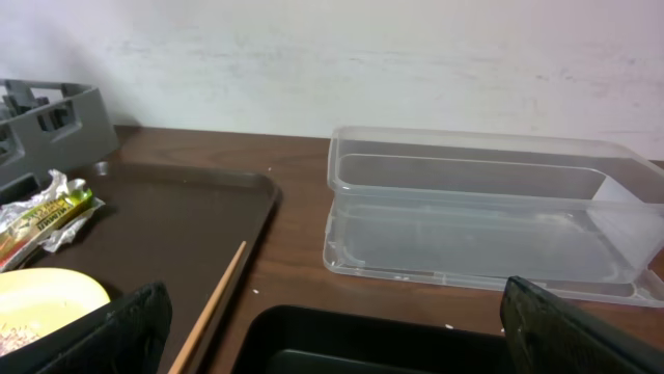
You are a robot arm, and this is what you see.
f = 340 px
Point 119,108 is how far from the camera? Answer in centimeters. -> 62.3 centimeters
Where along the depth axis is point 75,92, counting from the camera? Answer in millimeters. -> 535 millimeters
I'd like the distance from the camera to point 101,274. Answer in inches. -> 12.4 inches
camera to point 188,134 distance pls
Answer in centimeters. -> 61.3 centimeters
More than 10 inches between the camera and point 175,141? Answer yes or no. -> Yes
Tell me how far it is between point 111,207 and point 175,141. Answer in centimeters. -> 20.5 centimeters
